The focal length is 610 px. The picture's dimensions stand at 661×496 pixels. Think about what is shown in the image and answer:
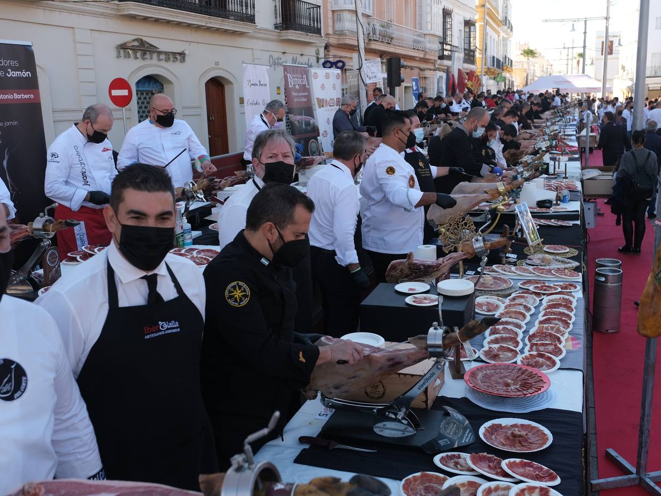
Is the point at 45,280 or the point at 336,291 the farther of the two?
the point at 336,291

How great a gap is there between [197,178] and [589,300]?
16.6 feet

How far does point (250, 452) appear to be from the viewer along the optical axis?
1152 mm

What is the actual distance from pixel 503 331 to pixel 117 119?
1006 centimetres

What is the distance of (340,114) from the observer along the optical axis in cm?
1138

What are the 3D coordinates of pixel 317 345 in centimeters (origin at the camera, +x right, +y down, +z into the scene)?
(-5, 40, 248)

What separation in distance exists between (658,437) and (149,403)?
11.1 feet

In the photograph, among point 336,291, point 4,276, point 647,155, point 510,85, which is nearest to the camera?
point 4,276

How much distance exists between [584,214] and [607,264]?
2.68 m

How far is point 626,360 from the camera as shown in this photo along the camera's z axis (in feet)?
16.4

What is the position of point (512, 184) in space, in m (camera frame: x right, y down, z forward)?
(1.72, -0.60, 5.70)

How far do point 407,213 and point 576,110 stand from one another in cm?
3033

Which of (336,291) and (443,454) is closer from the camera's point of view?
(443,454)

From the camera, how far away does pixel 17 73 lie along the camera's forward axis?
6099mm

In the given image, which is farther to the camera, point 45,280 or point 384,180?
point 384,180

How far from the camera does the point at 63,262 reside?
443cm

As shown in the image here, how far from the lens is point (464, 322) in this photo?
3123mm

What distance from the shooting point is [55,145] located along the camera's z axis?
5023mm

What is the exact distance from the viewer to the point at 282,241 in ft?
7.95

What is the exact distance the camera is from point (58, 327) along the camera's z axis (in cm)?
168

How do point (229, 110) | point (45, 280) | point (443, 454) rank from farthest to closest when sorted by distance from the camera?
point (229, 110)
point (45, 280)
point (443, 454)

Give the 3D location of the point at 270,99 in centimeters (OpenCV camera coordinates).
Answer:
(-156, -389, 1595)

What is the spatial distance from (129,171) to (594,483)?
3.02 metres
